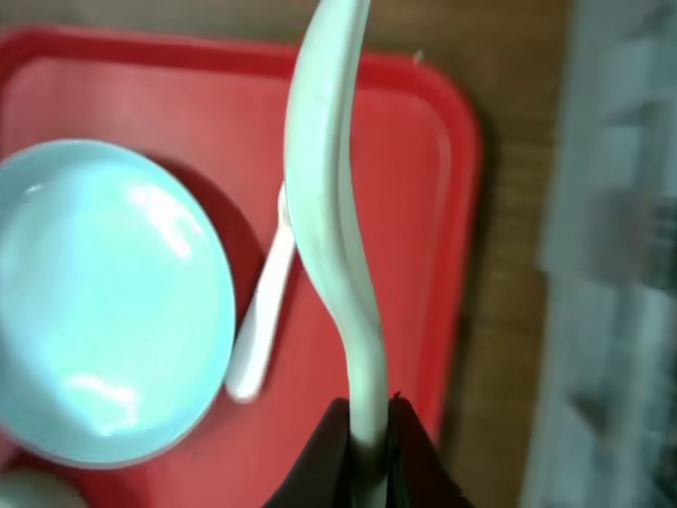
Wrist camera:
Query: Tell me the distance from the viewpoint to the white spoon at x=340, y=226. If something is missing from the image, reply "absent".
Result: 7.8 centimeters
